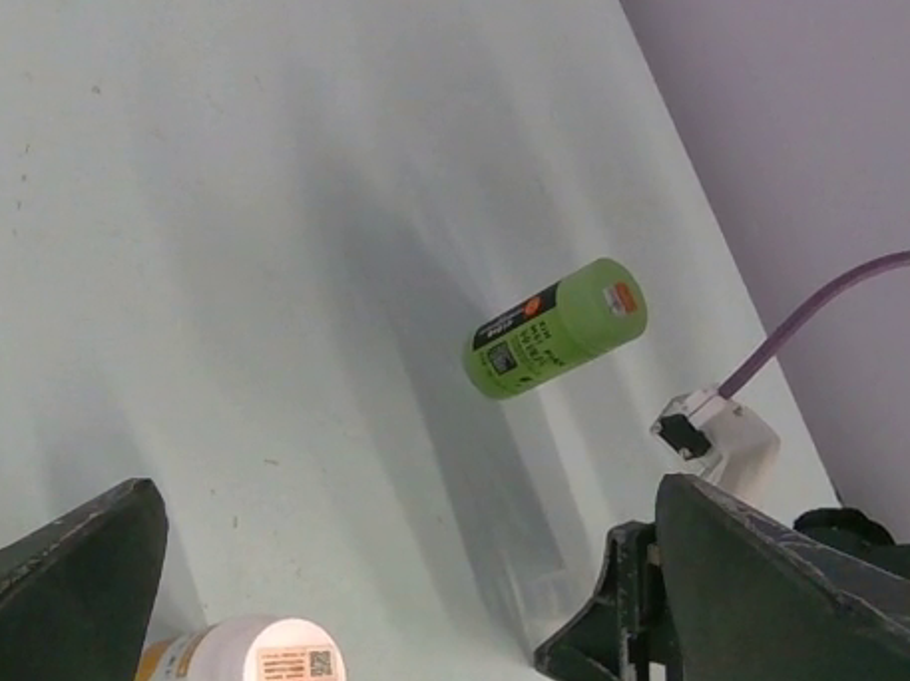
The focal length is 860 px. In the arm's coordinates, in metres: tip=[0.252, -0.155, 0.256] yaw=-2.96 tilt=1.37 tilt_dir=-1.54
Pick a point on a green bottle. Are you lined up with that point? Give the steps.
Green bottle: pixel (576, 317)
Spot straight below the gripper: (33, 664)
Error right in the picture ≈ 0.229 m
Error up in the picture ≈ 0.191 m
Picture right, in the arm's axes = (cos(yaw), sin(yaw)) = (cos(-2.96), sin(-2.96)) = (-0.984, -0.181)
Picture up, in the arm's axes = (-sin(yaw), cos(yaw)) = (0.181, -0.984)
Move = error right × picture right + error up × picture up = 0.229 × (-0.984, -0.181) + 0.191 × (0.181, -0.984) = (-0.191, -0.229) m
Goal = tip + move = (0.252, -0.155) + (-0.191, -0.229) = (0.061, -0.384) m
Distance to move = √((-0.191)² + (-0.229)²) = 0.298 m
Lined up (within 0.02 m)? 0.298 ≥ 0.02, so no
